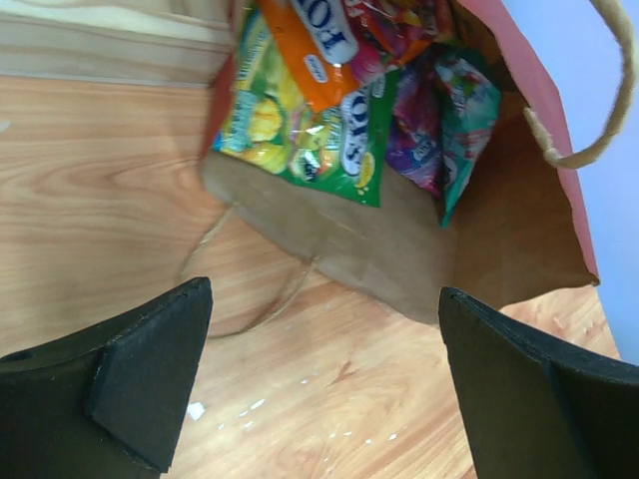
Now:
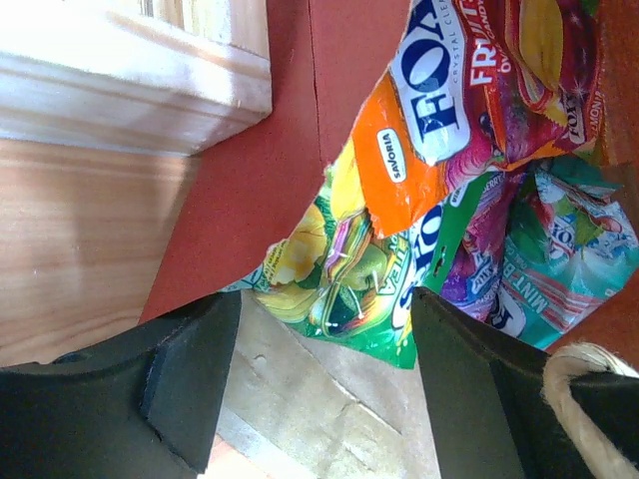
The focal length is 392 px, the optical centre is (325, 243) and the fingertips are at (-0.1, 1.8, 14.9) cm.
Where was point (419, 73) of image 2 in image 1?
[317, 18]
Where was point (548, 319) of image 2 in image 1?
[466, 158]
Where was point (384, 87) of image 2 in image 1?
[302, 32]
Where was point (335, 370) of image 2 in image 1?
[319, 205]
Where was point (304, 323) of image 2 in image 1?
[287, 174]
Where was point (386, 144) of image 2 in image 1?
[310, 63]
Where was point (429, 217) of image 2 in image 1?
[355, 103]
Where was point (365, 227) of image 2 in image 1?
[310, 113]
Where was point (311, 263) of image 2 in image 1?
[274, 130]
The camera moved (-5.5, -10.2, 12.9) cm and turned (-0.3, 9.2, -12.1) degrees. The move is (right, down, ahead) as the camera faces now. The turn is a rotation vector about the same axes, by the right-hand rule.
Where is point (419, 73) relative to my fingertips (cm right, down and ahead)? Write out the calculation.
Same point in image 1: (317, 18)
Lens distortion: small
Without the rotation = (317, 18) rotated by (0.3, -9.2, 12.1) degrees = (302, 11)
Disparity in x = 302 - 419 = -117 px
Pixels from centre = 302 - 325 = -23 px
Depth = (focal length * move right - pixels from centre * move ahead) / disparity = (392 * (-5.5) - (-23) * 12.9) / (-117) = (-2156 - (-296.7)) / (-117) = -1859.3 / (-117) = 15.9 cm
Right of the camera = (x - centre x) * depth / focal length = (419 - 325) * 15.9 / 392 = 3.8 cm
Down from the camera = (y - centre y) * depth / focal length = (73 - 243) * 15.9 / 392 = -6.9 cm
Offset = (right, down, depth) - fingertips = (3.8, -6.9, 15.9) - (-0.1, 1.8, 14.9) = (3.9, -8.7, 1.0) cm
If I closed now, would that point be between the fingertips? no
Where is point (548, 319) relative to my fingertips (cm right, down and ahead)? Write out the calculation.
Same point in image 1: (466, 158)
Lens distortion: small
Without the rotation = (466, 158) rotated by (0.3, -9.2, 12.1) degrees = (413, 183)
Disparity in y = 183 - 319 = -136 px
Pixels from centre = 183 - 243 = -60 px
Depth = (focal length * move down - pixels from centre * move ahead) / disparity = (392 * (-10.2) - (-60) * 12.9) / (-136) = (-3998.4 - (-774)) / (-136) = -3224.4 / (-136) = 23.7 cm
Right of the camera ≈ 13.6 cm
Down from the camera ≈ 4.7 cm
Offset = (right, down, depth) - fingertips = (13.6, 4.7, 23.7) - (-0.1, 1.8, 14.9) = (13.7, 2.9, 8.8) cm
If I closed now, would that point be between the fingertips? no
